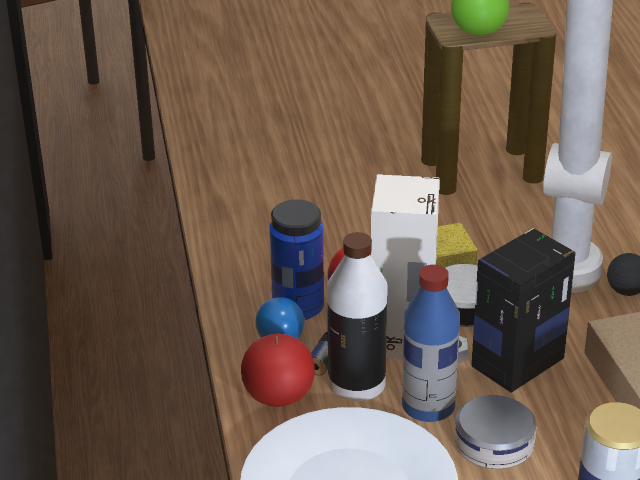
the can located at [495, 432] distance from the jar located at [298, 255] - 0.31m
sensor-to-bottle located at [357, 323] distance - 1.61m
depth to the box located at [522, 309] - 1.61m
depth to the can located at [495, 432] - 1.57m
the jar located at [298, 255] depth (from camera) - 1.72m
